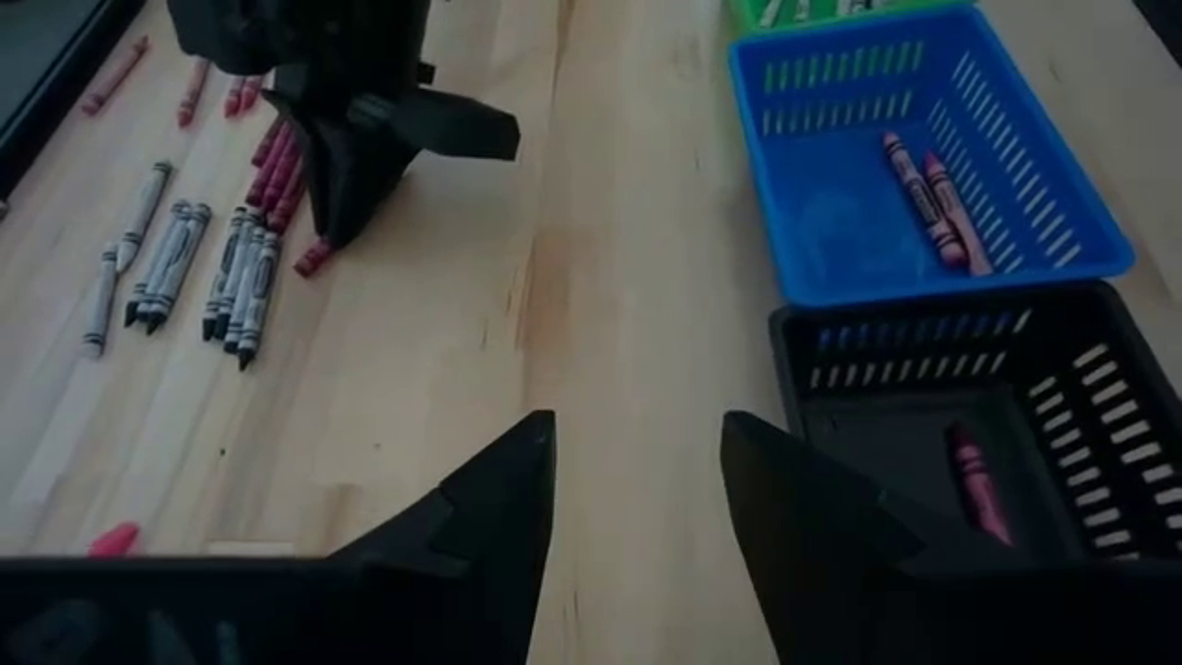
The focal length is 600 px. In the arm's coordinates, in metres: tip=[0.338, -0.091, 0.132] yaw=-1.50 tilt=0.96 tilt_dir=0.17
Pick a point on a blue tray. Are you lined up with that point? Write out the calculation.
Blue tray: at (909, 74)
Where the gripper would land, going straight down: (677, 597)
Error right in the picture: about 0.134 m
Error up in the picture: about 0.225 m
Picture right, in the arm's axes = (cos(yaw), sin(yaw)) = (cos(-1.50), sin(-1.50)) = (0.071, -0.997)
Picture up, in the arm's axes = (-sin(yaw), cos(yaw)) = (0.997, 0.071)
Move = error right * picture right + error up * picture up = 0.134 * (0.071, -0.997) + 0.225 * (0.997, 0.071) = (0.234, -0.118) m
Goal = tip + move = (0.338, -0.091) + (0.234, -0.118) = (0.572, -0.209) m
Distance to move = sqrt(0.234^2 + (-0.118)^2) = 0.262 m
Lined up (within 0.02 m)? 0.262 >= 0.02, so no
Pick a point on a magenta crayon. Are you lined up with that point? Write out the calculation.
Magenta crayon: at (966, 453)
Where the gripper would land, going straight down: (677, 597)
Error right in the picture: about 0.113 m
Error up in the picture: about 0.045 m
Picture right, in the arm's axes = (cos(yaw), sin(yaw)) = (cos(-1.50), sin(-1.50)) = (0.071, -0.997)
Picture up, in the arm's axes = (-sin(yaw), cos(yaw)) = (0.997, 0.071)
Move = error right * picture right + error up * picture up = 0.113 * (0.071, -0.997) + 0.045 * (0.997, 0.071) = (0.053, -0.109) m
Goal = tip + move = (0.338, -0.091) + (0.053, -0.109) = (0.391, -0.200) m
Distance to move = sqrt(0.053^2 + (-0.109)^2) = 0.121 m
Lined up (within 0.02 m)? 0.121 >= 0.02, so no
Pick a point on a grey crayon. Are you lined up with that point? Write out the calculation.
Grey crayon: at (161, 169)
Where the gripper would land, going straight down: (677, 597)
Error right in the picture: about -0.316 m
Error up in the picture: about 0.270 m
Picture right, in the arm's axes = (cos(yaw), sin(yaw)) = (cos(-1.50), sin(-1.50)) = (0.071, -0.997)
Picture up, in the arm's axes = (-sin(yaw), cos(yaw)) = (0.997, 0.071)
Move = error right * picture right + error up * picture up = -0.316 * (0.071, -0.997) + 0.270 * (0.997, 0.071) = (0.247, 0.334) m
Goal = tip + move = (0.338, -0.091) + (0.247, 0.334) = (0.585, 0.243) m
Distance to move = sqrt(0.247^2 + 0.334^2) = 0.415 m
Lined up (within 0.02 m)? 0.415 >= 0.02, so no
